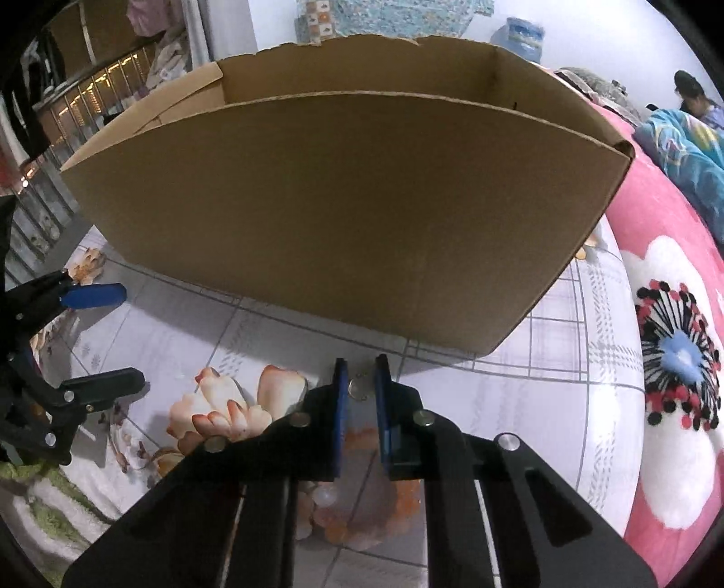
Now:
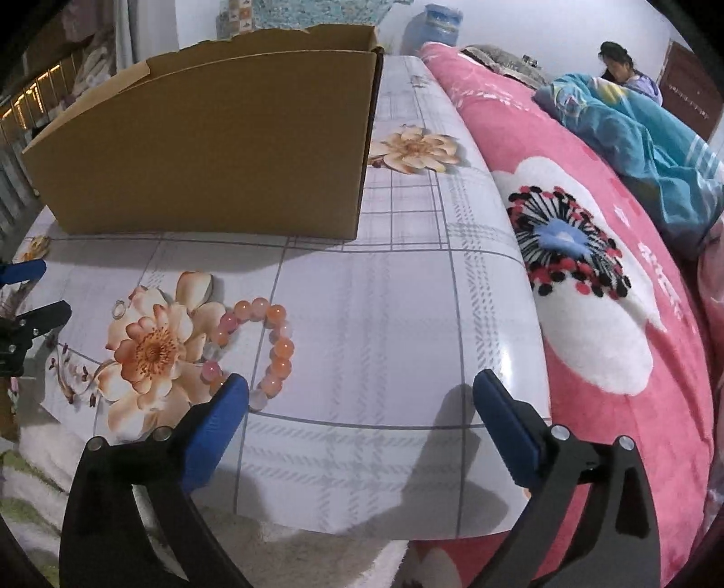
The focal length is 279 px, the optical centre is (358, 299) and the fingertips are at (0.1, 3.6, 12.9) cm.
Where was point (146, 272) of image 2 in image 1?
[219, 349]
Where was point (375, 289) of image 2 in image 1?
[506, 430]
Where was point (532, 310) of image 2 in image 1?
[639, 451]
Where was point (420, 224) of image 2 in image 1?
[561, 340]
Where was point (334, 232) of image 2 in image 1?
[473, 345]
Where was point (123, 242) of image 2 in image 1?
[190, 296]
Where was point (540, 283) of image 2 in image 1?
[652, 409]
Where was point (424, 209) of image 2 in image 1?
[566, 317]
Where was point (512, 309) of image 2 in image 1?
[627, 457]
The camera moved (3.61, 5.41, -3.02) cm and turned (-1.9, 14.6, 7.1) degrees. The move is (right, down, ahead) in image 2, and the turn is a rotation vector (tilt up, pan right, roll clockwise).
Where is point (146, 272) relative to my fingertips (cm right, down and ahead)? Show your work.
Match in image 1: (219, 349)
Lens distortion: too large to triangulate
Depth by eye ~ 14.8 cm
Right of the camera ~ -14.4 cm
Down from the camera ~ -1.9 cm
From the fingertips = (right, down, depth) - fingertips = (-14.4, -1.9, 14.8) - (0.1, 3.6, 12.9) = (-14.5, -5.5, 1.9) cm
Would the fingertips close on that exact spot? no
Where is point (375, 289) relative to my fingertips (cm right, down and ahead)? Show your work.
Match in image 1: (506, 430)
Lens distortion: too large to triangulate
Depth by eye ~ 14.9 cm
Right of the camera = (x - centre x) * depth / focal length = (375 - 358) * 14.9 / 279 = 0.9 cm
Down from the camera = (y - centre y) * depth / focal length = (289 - 299) * 14.9 / 279 = -0.5 cm
From the fingertips = (right, down, depth) - fingertips = (0.9, -0.5, 14.9) - (0.1, 3.6, 12.9) = (0.8, -4.1, 2.0) cm
Would the fingertips close on that exact spot? no
